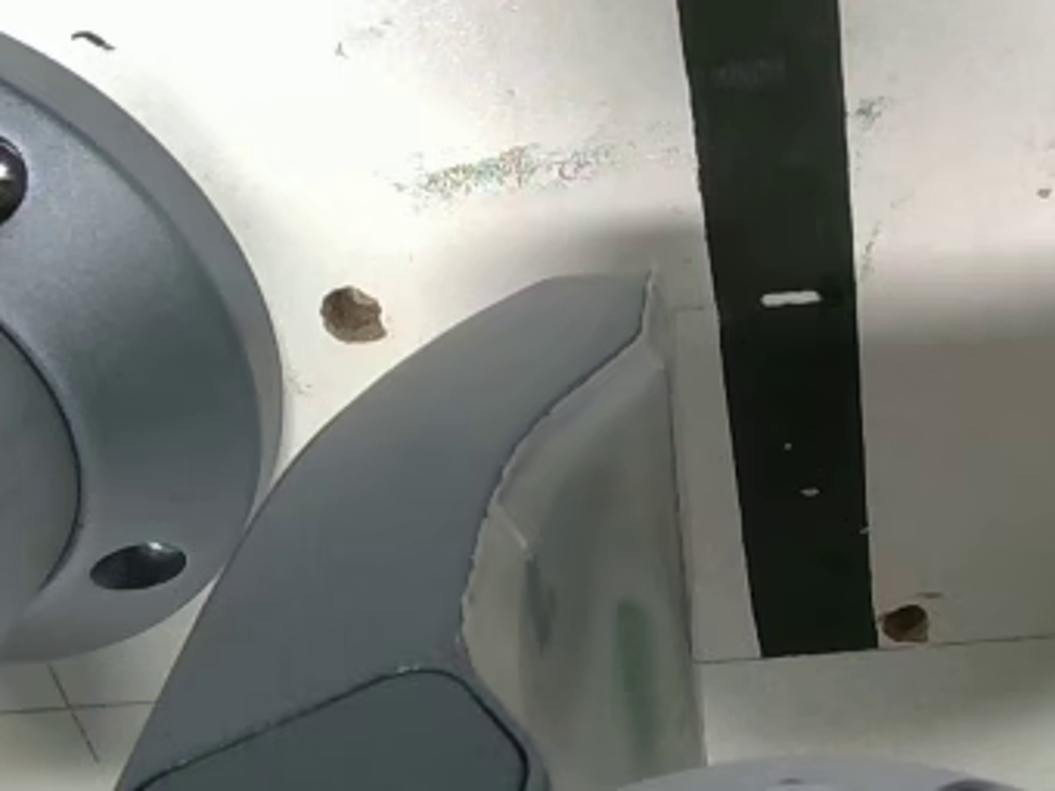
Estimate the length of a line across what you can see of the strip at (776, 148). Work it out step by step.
Actual span ≈ 2.0 cm
Edge pixels: (697, 154), (845, 143)
Apparent span = sqrt((845 - 697)^2 + (154 - 143)^2) = 148 px
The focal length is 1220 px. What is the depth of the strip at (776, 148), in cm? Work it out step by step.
Depth = focal length * actual span / apparent span = 1220 * 2.0 / 148 = 16.5 cm
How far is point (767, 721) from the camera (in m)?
0.22
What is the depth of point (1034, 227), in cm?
16.6
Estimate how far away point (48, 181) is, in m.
0.15
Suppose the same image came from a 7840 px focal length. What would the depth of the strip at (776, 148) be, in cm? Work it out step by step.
Depth = focal length * actual span / apparent span = 7840 * 2.0 / 148 = 105.9 cm
